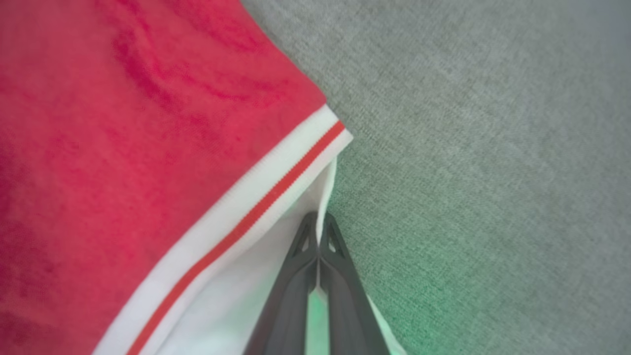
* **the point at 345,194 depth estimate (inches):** 3.9
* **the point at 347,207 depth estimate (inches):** 3.9
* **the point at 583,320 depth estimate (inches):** 3.9
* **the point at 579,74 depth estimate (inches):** 4.1
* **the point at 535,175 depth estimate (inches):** 3.9
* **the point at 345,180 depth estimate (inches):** 3.9
